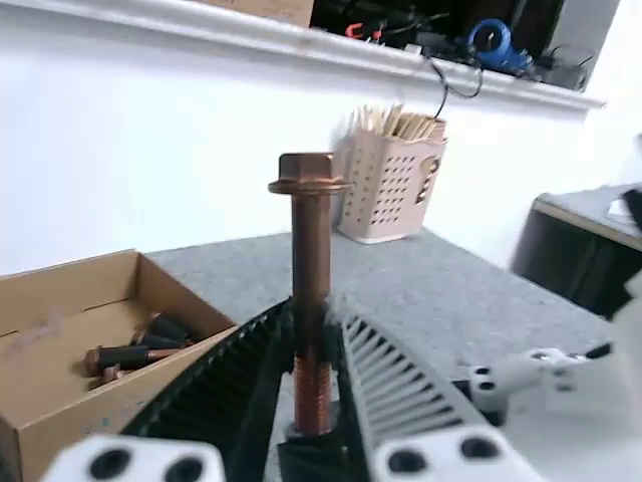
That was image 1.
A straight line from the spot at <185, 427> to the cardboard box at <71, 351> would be 326 mm long.
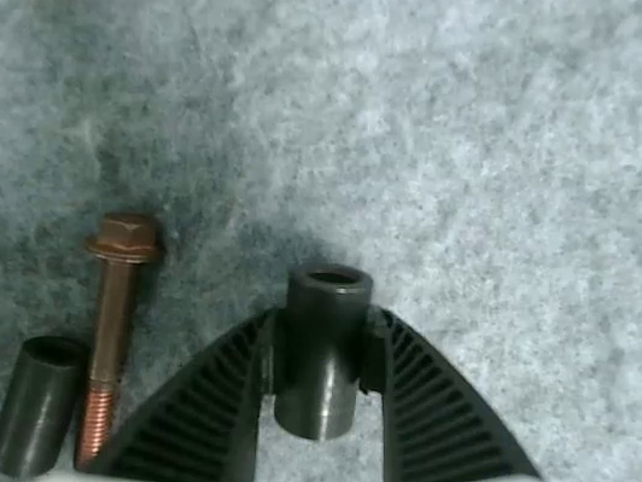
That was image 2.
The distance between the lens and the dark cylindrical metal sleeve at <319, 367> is 117 mm.
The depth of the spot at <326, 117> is 139 mm.
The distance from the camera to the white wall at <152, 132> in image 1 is 498 mm.
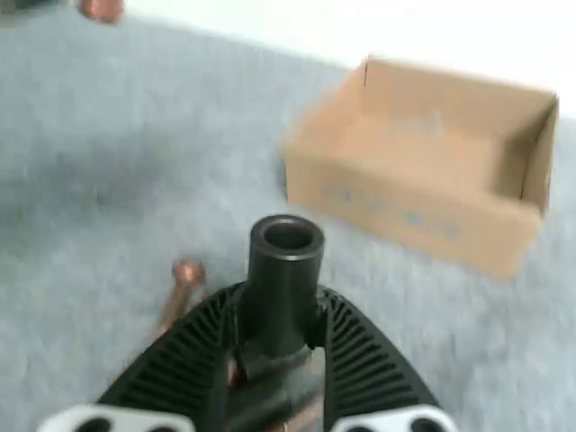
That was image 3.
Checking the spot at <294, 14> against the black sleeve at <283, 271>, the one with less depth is the black sleeve at <283, 271>.
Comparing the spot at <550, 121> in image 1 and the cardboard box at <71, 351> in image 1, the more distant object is the spot at <550, 121> in image 1.
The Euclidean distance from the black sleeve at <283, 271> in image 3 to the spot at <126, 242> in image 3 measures 199 mm.
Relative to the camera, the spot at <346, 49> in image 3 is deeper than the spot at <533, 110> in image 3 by 139 mm.
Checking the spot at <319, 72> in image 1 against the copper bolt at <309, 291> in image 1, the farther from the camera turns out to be the spot at <319, 72> in image 1.
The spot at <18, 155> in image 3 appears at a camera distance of 342 mm.
